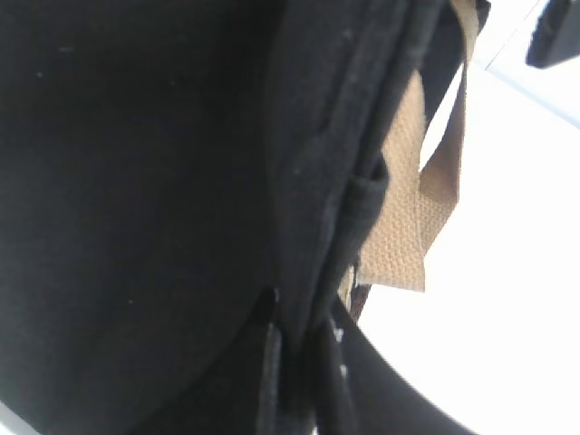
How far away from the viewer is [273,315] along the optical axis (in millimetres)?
100

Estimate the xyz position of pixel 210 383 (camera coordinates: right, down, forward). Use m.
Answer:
(-0.014, 0.030, 0.075)

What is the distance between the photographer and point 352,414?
0.216ft

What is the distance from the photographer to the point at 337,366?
8.1 centimetres

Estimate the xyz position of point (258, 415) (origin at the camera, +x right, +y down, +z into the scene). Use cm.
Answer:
(-0.5, 3.1, 6.5)

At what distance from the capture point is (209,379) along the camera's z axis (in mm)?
77

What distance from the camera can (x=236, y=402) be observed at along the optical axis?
2.72 inches

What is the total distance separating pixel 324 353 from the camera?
8.6cm

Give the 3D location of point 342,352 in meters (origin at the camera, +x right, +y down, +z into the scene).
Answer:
(0.009, 0.028, 0.085)

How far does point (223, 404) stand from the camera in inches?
2.71

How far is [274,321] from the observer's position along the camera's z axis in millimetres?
98

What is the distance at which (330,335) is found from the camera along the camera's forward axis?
0.299 feet
